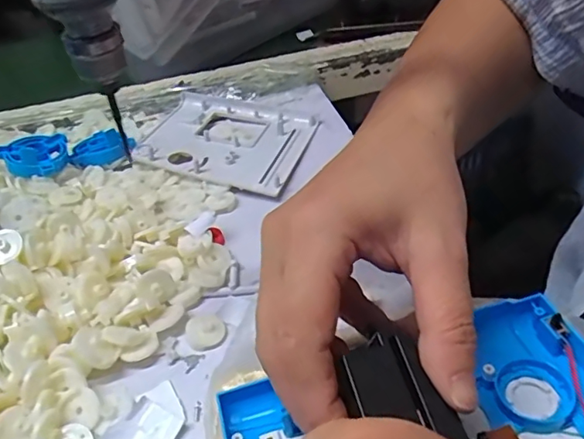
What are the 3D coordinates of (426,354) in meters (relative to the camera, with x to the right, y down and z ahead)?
(0.048, 0.048, 0.197)

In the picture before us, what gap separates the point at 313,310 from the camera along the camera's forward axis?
188mm

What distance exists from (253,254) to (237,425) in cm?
15.1

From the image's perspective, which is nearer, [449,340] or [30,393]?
[449,340]

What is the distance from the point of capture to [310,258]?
191 millimetres

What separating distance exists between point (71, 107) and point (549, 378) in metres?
0.489

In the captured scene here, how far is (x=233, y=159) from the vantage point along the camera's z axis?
44.7 cm

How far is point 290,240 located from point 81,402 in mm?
166

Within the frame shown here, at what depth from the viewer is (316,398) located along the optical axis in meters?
0.189

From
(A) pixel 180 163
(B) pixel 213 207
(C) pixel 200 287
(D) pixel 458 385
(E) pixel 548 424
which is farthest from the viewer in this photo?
(A) pixel 180 163

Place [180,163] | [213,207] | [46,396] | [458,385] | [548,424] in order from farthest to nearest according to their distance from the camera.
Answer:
[180,163] → [213,207] → [46,396] → [548,424] → [458,385]

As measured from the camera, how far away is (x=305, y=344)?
0.613 ft

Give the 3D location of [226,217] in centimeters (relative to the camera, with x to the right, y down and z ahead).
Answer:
(-5.0, -0.1, 40.3)

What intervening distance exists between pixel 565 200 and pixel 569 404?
0.761 meters

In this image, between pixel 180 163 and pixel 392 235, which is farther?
pixel 180 163

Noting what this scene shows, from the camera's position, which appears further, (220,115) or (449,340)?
(220,115)

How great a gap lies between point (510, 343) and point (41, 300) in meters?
0.269

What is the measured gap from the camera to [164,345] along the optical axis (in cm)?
31.7

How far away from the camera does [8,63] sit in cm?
70.4

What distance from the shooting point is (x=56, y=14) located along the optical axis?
197mm

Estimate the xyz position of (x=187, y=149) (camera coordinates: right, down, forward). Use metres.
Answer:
(-0.092, -0.061, 0.463)

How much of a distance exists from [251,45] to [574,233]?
0.406 m

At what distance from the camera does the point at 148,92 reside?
54.8 cm
